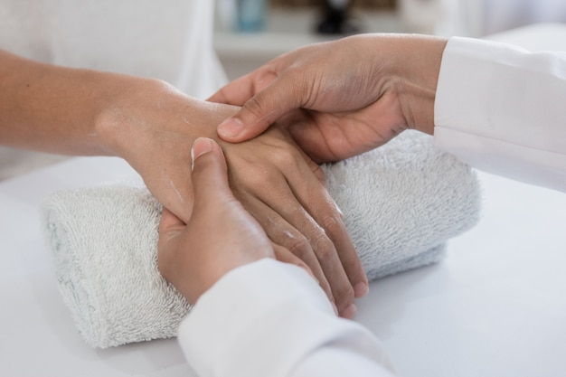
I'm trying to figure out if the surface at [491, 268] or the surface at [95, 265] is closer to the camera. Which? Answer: the surface at [95, 265]
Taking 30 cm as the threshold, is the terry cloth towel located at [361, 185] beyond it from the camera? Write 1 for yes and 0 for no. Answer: 1
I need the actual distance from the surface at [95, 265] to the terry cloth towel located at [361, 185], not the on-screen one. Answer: 17.0 cm
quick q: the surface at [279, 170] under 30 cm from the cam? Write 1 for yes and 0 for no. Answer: 0
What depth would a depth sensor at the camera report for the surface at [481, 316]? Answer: 64.2 cm
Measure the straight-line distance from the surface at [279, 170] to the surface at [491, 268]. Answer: 15.2 cm
